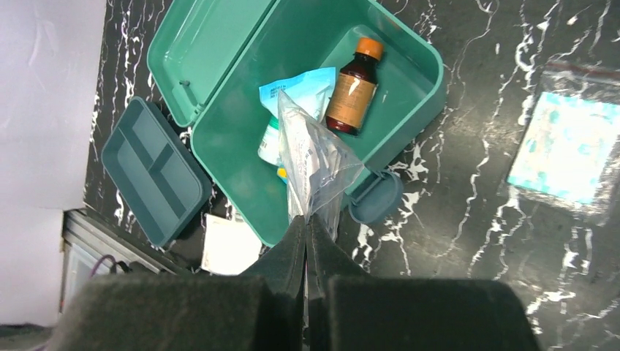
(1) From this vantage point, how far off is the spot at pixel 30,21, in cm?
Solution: 51.1
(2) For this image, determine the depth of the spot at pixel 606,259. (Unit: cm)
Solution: 28.3
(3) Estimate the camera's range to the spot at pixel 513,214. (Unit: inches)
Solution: 12.3
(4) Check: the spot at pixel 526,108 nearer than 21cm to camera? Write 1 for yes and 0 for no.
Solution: 0
